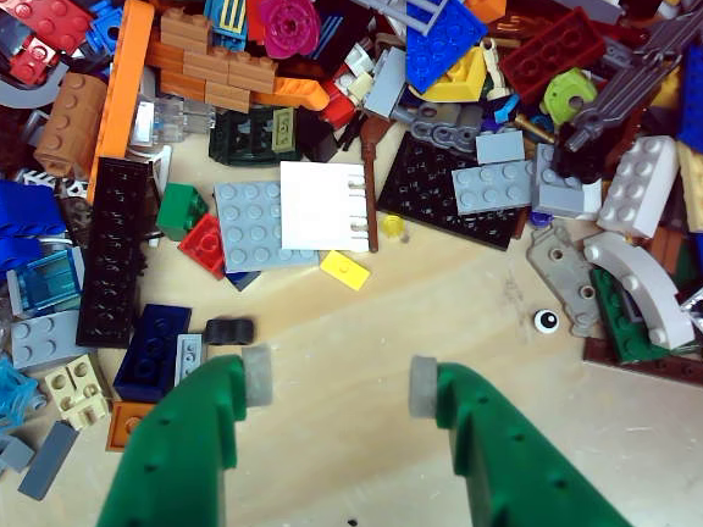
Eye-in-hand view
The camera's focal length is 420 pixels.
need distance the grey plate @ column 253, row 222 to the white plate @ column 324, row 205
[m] I get 0.033m.
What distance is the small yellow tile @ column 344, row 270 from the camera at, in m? Estimated at 0.196m.
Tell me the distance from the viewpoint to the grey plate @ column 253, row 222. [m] The grey plate @ column 253, row 222 sits about 0.192m away.
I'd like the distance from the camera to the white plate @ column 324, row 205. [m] Maybe 0.195m.
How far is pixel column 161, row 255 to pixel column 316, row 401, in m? I'd say 0.101m.
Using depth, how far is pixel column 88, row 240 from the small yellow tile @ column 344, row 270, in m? Roughly 0.120m in a straight line.
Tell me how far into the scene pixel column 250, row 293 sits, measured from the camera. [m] It's 0.197m away.
